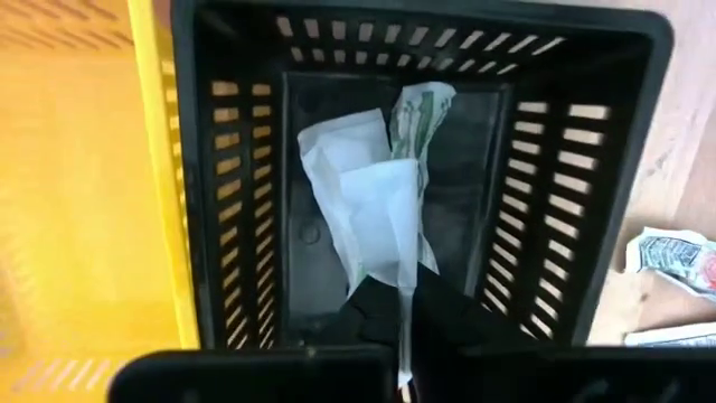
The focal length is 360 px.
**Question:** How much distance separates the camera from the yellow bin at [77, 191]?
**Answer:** 13.7 centimeters.

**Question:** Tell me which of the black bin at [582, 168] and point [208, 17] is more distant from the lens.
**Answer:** The black bin at [582, 168].

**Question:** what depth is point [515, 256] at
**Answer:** 13.1 centimeters.

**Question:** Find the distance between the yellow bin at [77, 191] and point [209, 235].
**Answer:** 8.3 centimeters.

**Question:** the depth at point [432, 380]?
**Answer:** 7.2 centimeters.

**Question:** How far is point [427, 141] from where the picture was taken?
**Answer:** 12.8 centimeters.

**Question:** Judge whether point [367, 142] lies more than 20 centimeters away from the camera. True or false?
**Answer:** False.

